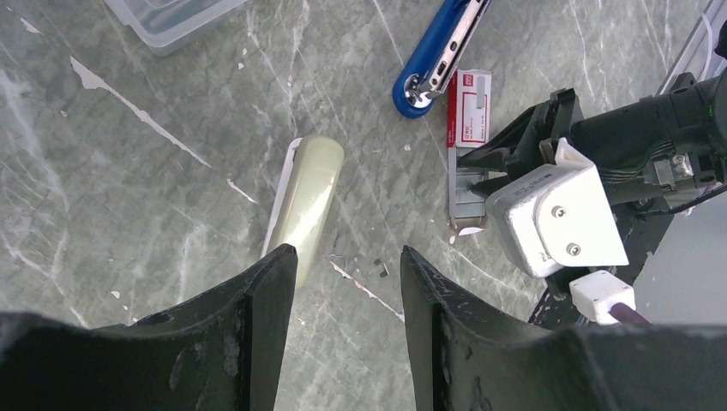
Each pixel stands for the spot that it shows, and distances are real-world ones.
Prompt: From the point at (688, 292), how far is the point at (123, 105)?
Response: about 0.681m

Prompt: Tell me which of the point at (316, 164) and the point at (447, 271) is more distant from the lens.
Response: the point at (447, 271)

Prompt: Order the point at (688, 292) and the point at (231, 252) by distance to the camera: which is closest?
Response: the point at (231, 252)

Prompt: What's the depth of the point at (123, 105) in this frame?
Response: about 0.233m

